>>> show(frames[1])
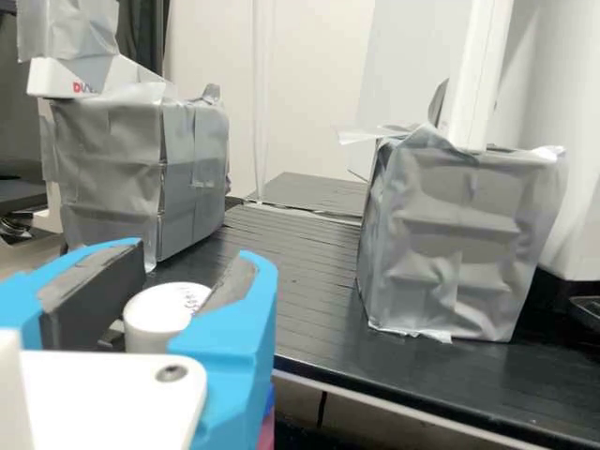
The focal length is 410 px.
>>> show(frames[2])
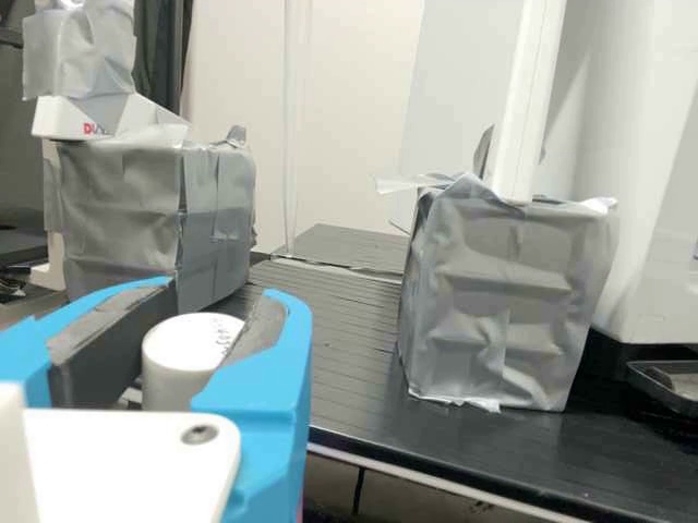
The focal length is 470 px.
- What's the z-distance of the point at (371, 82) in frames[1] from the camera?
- Close to 50.0 centimetres.
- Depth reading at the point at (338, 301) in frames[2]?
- That's 40.7 centimetres.
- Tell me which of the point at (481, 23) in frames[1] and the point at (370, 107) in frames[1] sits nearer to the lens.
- The point at (481, 23) in frames[1], I think.
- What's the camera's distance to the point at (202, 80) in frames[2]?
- The point at (202, 80) in frames[2] sits about 133.8 centimetres away.
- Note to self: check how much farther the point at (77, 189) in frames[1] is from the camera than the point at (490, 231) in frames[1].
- Depth difference is 7.2 centimetres.
